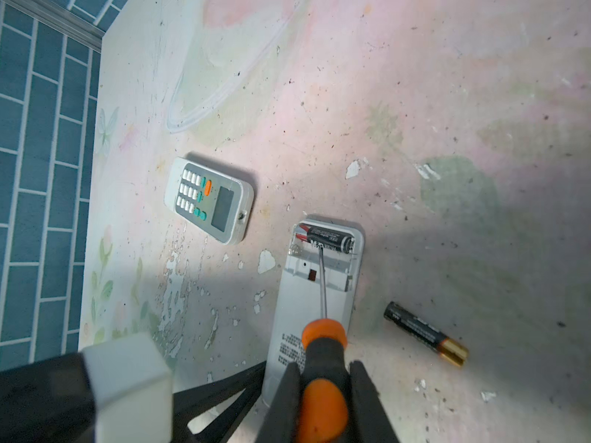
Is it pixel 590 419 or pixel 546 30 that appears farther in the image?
pixel 546 30

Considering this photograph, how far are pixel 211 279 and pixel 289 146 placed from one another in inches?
5.72

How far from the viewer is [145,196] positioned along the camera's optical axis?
1.239 ft

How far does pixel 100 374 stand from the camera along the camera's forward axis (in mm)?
84

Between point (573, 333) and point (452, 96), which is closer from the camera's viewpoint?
point (573, 333)

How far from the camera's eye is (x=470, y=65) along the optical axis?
0.130 meters

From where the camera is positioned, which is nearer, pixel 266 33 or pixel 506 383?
pixel 506 383

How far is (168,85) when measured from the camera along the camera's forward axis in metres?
0.366

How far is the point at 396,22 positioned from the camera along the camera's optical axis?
0.161 metres

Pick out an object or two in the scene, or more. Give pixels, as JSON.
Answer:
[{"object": "screwdriver", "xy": [324, 345]}]

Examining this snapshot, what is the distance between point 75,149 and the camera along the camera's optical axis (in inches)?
23.11

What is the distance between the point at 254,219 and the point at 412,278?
0.460 ft

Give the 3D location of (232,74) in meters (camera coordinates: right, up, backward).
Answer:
(-0.062, 0.141, -0.272)

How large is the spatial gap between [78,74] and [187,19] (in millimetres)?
417

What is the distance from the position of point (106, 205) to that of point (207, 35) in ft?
1.067

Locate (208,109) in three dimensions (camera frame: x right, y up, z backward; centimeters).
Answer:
(-9.4, 11.5, -29.5)

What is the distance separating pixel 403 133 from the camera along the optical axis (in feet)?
0.491

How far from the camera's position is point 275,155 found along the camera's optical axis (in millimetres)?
219
